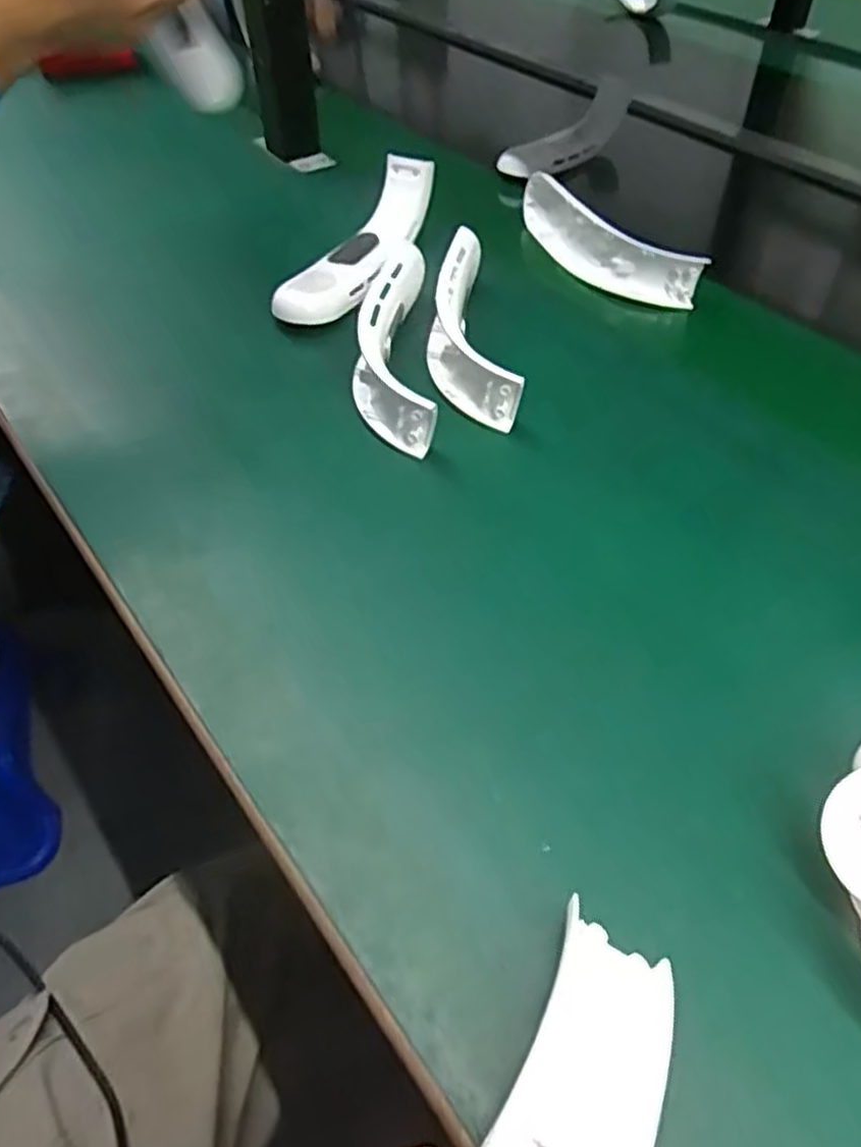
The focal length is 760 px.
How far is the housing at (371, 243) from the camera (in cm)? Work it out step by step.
Opposite edges: (432, 161), (293, 326)
Physical size ~ 17.5 cm
Size in pixels = sqrt((432 - 293)**2 + (326 - 161)**2) = 216 px
Distance = focal length * physical size / size in pixels = 760 * 17.5 / 216 = 61.6 cm
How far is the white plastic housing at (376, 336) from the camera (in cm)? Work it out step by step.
Opposite edges: (402, 243), (420, 459)
Physical size ~ 14.7 cm
Size in pixels = sqrt((420 - 402)**2 + (459 - 243)**2) = 217 px
Distance = focal length * physical size / size in pixels = 760 * 14.7 / 217 = 51.5 cm
